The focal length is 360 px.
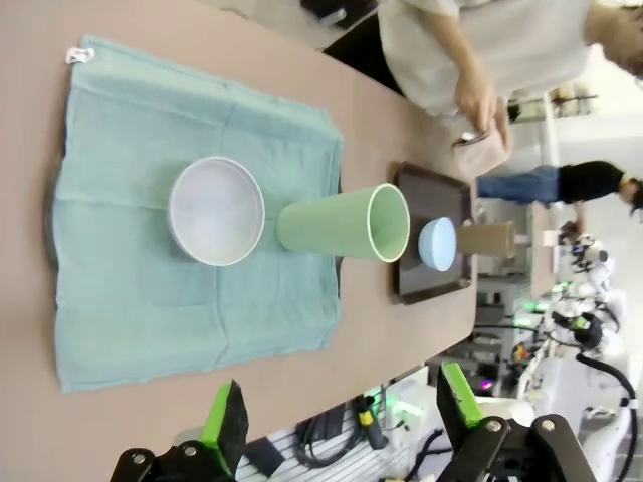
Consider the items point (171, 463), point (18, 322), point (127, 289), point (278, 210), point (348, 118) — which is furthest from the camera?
point (348, 118)

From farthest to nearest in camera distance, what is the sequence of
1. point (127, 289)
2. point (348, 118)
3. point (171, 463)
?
point (348, 118), point (127, 289), point (171, 463)

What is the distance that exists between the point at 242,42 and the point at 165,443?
0.564 m

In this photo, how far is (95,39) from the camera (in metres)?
0.296

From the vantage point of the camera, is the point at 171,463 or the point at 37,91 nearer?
the point at 171,463

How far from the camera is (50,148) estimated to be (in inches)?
11.09

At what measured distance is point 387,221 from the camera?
43.9 cm

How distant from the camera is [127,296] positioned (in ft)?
1.154

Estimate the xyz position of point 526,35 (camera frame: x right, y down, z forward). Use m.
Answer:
(0.433, -0.437, 0.567)

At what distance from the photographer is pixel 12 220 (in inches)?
10.00

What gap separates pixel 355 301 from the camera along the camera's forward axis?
657 mm

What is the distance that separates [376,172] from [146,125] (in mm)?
484

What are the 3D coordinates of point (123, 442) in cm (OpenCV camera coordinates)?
(-22.8, 22.9, 34.7)

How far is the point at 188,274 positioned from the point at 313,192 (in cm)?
23.4

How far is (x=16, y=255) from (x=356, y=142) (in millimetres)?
596

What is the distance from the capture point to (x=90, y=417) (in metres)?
0.318

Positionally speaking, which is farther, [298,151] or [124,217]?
[298,151]

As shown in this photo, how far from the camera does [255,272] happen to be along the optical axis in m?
0.478

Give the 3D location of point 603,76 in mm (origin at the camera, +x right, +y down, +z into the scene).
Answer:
(3281, -1963, 2870)

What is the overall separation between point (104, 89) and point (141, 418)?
0.374m

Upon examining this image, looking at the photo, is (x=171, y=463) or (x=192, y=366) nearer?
(x=171, y=463)

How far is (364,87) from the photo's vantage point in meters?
0.718

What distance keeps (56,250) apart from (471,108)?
0.674 metres
